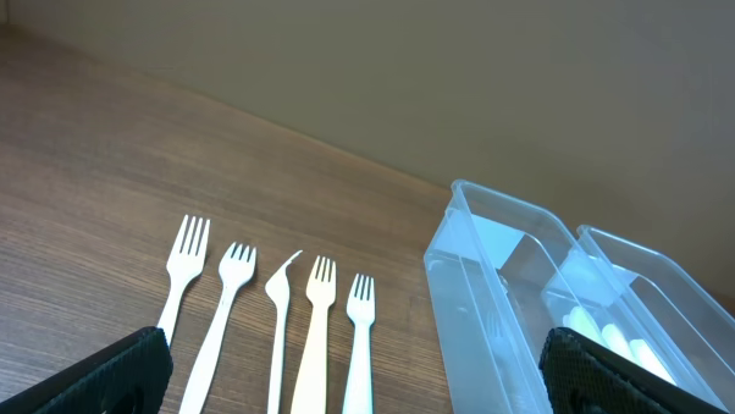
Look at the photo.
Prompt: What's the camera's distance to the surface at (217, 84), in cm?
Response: Approximately 59.1 cm.

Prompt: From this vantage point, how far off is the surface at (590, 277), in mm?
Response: Approximately 393 mm.

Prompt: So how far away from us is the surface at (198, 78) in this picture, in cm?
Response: Approximately 58.9 cm.

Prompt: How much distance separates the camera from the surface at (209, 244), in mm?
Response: Approximately 347 mm.

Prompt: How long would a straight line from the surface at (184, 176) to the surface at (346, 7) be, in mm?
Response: Approximately 305 mm.

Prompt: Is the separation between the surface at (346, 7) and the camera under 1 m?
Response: Yes.

